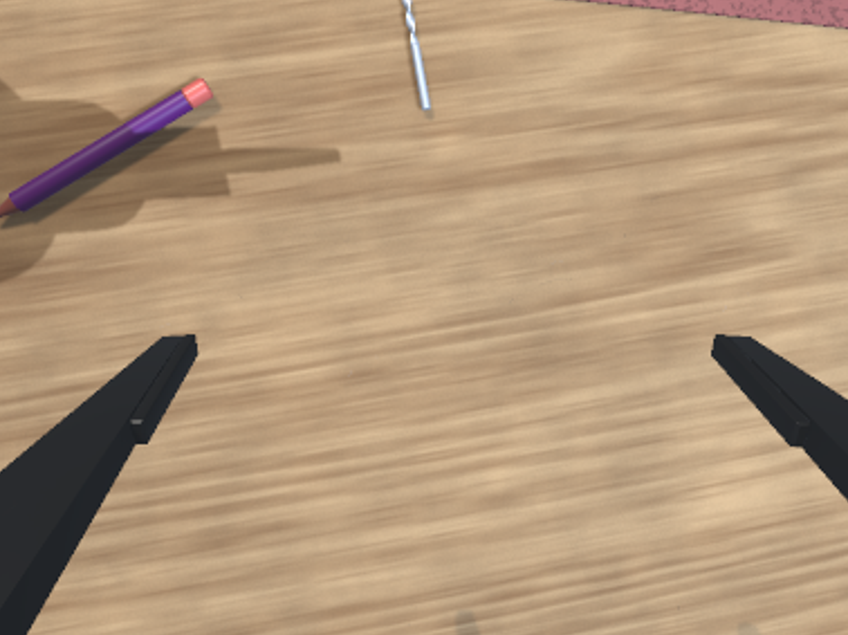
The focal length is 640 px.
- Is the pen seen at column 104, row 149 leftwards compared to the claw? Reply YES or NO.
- YES
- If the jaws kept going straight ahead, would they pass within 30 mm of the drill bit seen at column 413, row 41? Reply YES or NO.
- NO
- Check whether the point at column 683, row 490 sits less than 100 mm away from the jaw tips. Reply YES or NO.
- NO
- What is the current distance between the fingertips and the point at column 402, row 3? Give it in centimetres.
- about 20.8 cm
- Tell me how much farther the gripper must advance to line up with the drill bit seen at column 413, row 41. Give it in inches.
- about 7.4 in
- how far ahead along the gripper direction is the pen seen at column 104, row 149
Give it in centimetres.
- about 15.4 cm
